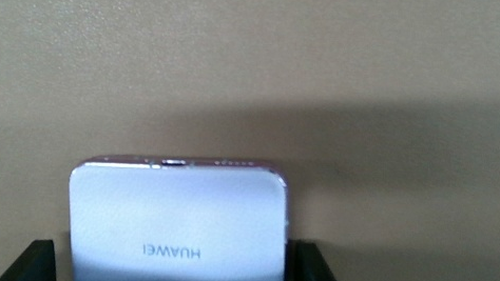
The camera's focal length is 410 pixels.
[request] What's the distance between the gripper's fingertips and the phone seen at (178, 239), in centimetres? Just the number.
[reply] 3.1
